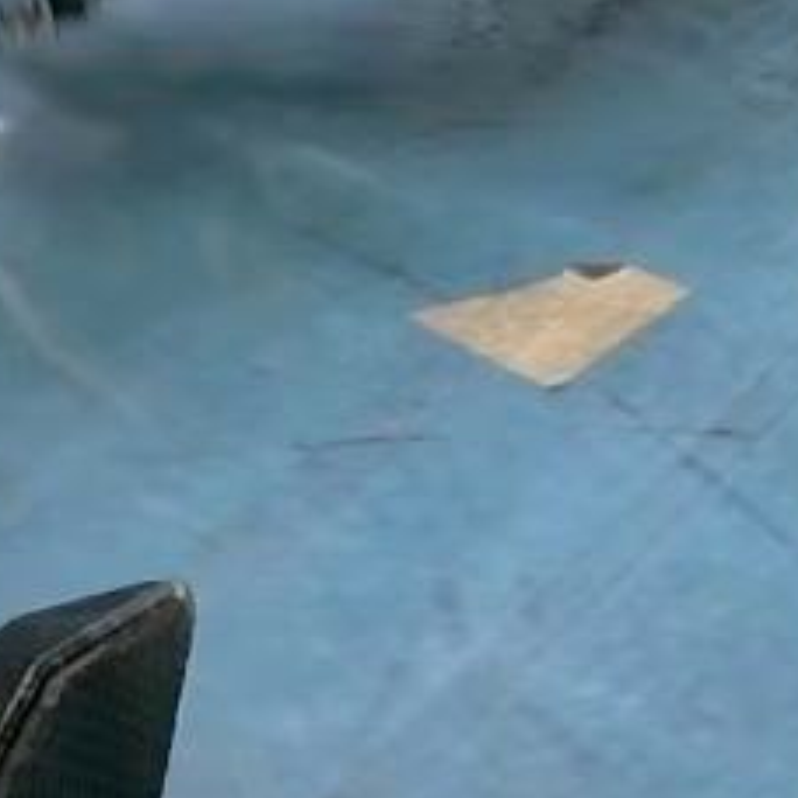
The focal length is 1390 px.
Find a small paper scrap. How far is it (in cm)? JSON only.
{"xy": [554, 320], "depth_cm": 18.0}
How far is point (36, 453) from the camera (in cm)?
18.3
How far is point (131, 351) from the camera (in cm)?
19.3
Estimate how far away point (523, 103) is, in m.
0.216
